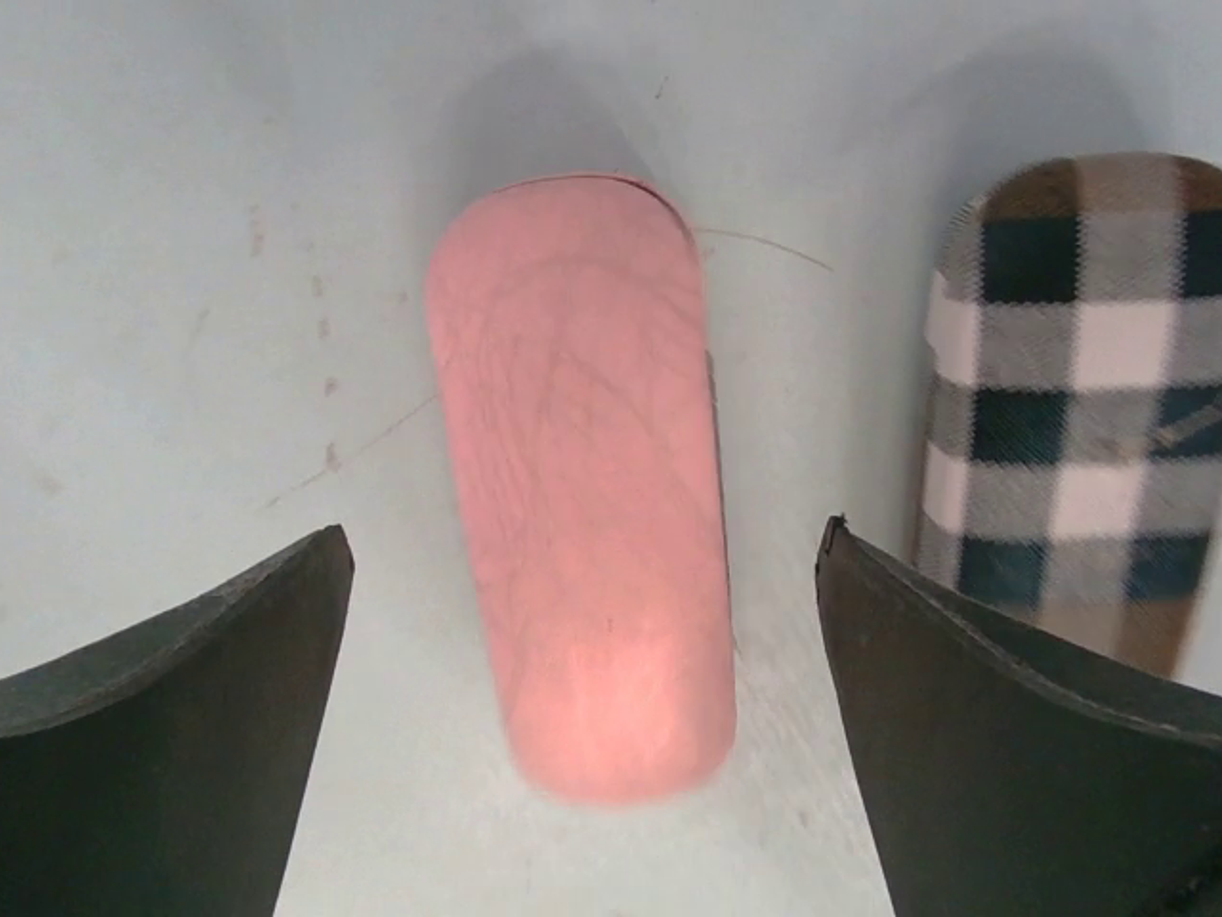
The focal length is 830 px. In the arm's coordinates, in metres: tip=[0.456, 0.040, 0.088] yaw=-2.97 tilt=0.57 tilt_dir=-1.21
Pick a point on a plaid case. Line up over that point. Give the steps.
Plaid case: at (1096, 295)
Spot straight below the gripper: (600, 484)
Gap right in the picture ≈ 0.097 m
Gap up in the picture ≈ 0.043 m
Picture right, in the arm's axes = (cos(yaw), sin(yaw)) = (cos(-2.97), sin(-2.97)) = (-0.985, -0.171)
Picture up, in the arm's axes = (-sin(yaw), cos(yaw)) = (0.171, -0.985)
Move = gap right × picture right + gap up × picture up = 0.097 × (-0.985, -0.171) + 0.043 × (0.171, -0.985) = (-0.088, -0.059) m
Target = tip + move = (0.456, 0.040) + (-0.088, -0.059) = (0.368, -0.019) m
Length of the move = √((-0.088)² + (-0.059)²) = 0.106 m
Lined up to begin with (within 0.02 m)? 0.106 ≥ 0.02, so no
